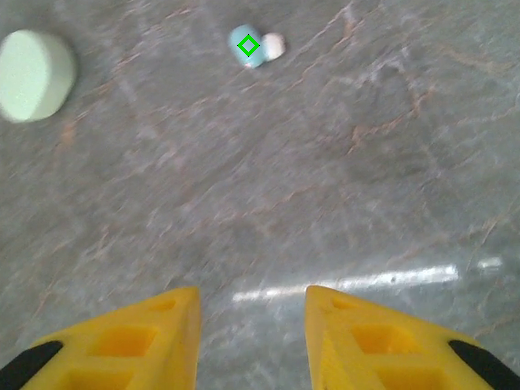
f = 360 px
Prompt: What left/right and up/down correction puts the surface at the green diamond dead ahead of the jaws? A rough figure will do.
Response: left 0 in / up 2 in

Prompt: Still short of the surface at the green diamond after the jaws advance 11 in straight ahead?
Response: no

